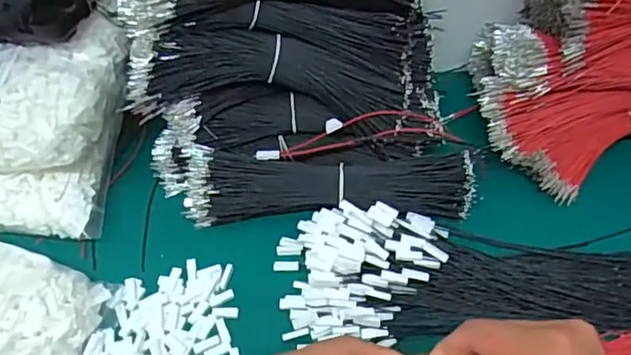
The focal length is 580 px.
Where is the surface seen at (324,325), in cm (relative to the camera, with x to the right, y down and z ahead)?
(0.6, 10.7, 41.3)

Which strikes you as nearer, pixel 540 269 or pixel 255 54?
pixel 540 269

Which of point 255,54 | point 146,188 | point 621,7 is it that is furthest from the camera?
point 146,188

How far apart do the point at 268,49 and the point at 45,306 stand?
26.1 cm

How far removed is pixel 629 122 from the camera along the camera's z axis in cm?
48.3

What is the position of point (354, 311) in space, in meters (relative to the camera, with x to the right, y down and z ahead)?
(0.028, 0.097, 0.414)

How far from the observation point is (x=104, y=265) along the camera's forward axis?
46.9 centimetres

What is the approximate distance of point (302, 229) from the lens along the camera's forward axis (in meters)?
0.45

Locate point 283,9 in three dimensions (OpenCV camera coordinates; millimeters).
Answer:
(-26, -139, 476)

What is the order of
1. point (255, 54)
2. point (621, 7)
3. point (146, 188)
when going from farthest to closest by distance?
1. point (146, 188)
2. point (255, 54)
3. point (621, 7)

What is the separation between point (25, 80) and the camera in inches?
18.32

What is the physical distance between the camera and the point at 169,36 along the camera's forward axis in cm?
46.4

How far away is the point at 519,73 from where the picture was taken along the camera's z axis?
0.47 metres

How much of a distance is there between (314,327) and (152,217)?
0.18 meters

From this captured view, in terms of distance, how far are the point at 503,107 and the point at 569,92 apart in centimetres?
5.2

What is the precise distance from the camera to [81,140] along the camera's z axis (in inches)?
17.99

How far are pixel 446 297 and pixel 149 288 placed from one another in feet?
0.74

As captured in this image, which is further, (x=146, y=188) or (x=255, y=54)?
(x=146, y=188)

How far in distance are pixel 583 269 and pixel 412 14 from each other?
25.0 centimetres

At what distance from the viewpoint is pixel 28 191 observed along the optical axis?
0.47 metres

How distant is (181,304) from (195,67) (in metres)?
0.19

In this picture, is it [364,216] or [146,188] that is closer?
[364,216]

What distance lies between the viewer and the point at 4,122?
0.45 metres
